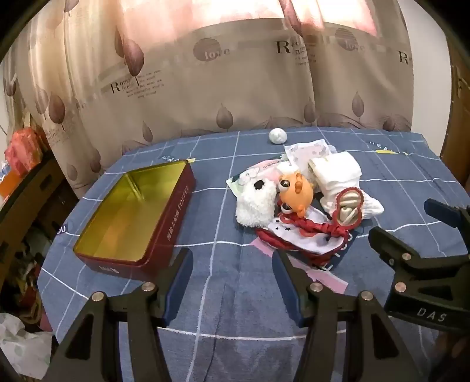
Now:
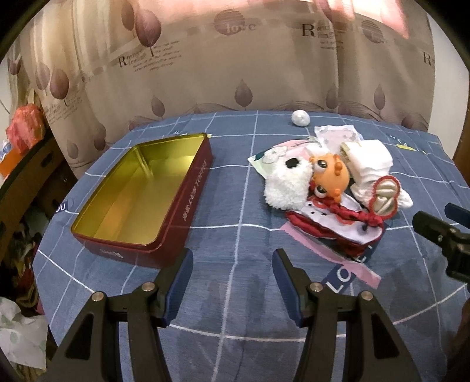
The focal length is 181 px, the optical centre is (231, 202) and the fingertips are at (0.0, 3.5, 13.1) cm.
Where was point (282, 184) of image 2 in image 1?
[248, 205]
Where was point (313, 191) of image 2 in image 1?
[280, 208]
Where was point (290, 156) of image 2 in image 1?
[260, 177]
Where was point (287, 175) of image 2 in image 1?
[252, 197]
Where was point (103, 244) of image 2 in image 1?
[102, 262]
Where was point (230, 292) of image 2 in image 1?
[205, 298]
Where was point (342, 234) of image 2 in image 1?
[302, 246]
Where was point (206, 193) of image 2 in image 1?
[189, 215]
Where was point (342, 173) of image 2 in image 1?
[304, 190]
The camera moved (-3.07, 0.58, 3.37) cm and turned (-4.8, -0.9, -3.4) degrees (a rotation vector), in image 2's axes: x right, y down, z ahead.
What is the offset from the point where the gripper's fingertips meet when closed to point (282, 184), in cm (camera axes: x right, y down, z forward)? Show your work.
In image 1: (248, 205)
Lens distortion: small
With the camera's turn undone = (248, 205) rotated by (4.8, 0.9, 3.4) degrees = (251, 191)
Parallax in x = 251 - 282 = -31 px
Pixels from centre = 251 - 231 = 20 px
Depth = (focal length * move right - pixels from centre * move ahead) / parallax = (181 * (-3.07) - 20 * 3.37) / (-31) = (-555.67 - 67.4) / (-31) = -623.07 / (-31) = 20.1 cm
Right of the camera: about 5.9 cm
Down from the camera: about -2.1 cm
From the fingertips = (right, down, depth) - fingertips = (5.9, -2.1, 20.1) - (0.0, 3.5, 13.1) = (5.9, -5.6, 7.0) cm
Between the fingers? no
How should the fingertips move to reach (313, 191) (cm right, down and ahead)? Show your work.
In image 1: (280, 208)
Lens distortion: too large to triangulate
Depth: about 20.9 cm
Right of the camera: about 10.3 cm
Down from the camera: about -1.4 cm
From the fingertips = (right, down, depth) - fingertips = (10.3, -1.4, 20.9) - (0.0, 3.5, 13.1) = (10.3, -4.9, 7.8) cm
Between the fingers? no
